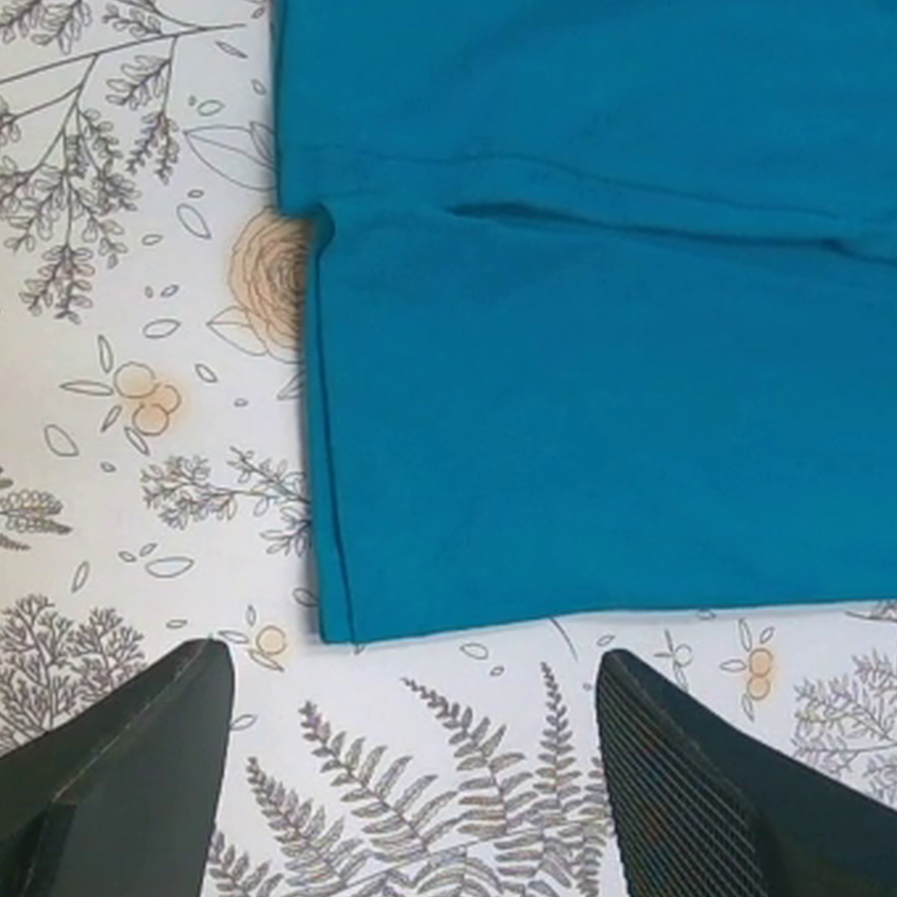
From the camera, how far is the teal cloth located at (x=779, y=257)?
Answer: 326 mm
What's the sideways correction so the jaws line up with the teal cloth located at (x=779, y=257)?
Answer: right: 116 mm
